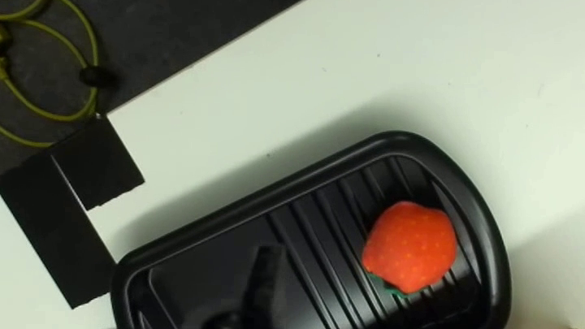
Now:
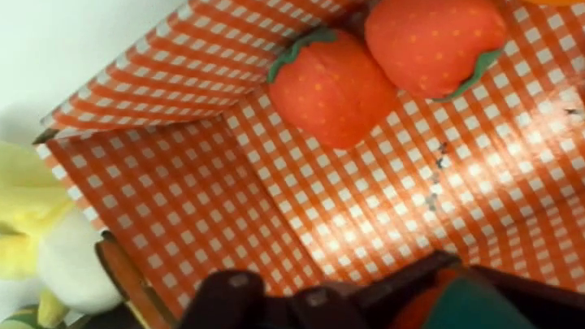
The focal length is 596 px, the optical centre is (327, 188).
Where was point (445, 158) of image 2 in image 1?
out of view
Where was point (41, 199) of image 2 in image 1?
out of view
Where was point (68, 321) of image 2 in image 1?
out of view
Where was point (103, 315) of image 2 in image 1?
out of view
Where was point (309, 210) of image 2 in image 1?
out of view
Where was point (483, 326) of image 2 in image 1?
on the gripper
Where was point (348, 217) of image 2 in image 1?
out of view
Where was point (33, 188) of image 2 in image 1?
out of view
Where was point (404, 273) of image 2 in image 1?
on the gripper
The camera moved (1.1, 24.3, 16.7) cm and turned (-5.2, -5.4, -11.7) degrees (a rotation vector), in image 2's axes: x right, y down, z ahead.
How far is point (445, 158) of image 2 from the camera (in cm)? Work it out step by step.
In image 1: out of view, so can't triangulate
Depth by eye ≈ 29.5 cm
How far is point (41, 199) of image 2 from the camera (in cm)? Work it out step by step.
In image 1: out of view, so can't triangulate
Depth by eye ≈ 30.5 cm
